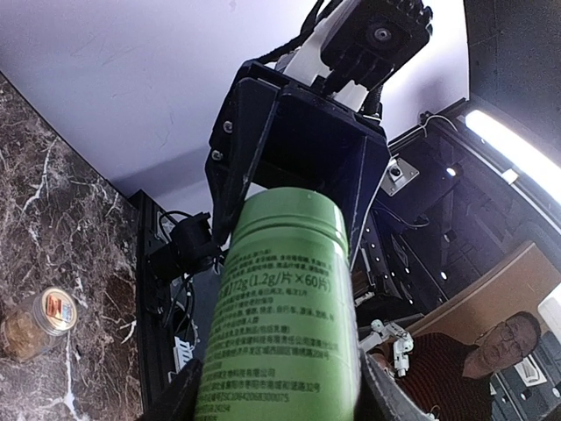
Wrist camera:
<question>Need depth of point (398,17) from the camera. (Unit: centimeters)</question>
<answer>Its depth is about 10.0 cm.</answer>
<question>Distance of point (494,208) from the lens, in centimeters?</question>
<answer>317.8 cm.</answer>
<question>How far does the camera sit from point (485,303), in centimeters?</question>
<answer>About 199.3 cm from the camera.</answer>
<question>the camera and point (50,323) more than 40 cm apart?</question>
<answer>nope</answer>
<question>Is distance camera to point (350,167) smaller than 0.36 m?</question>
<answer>yep</answer>
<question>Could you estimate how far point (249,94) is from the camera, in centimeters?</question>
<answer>Roughly 14.1 cm.</answer>
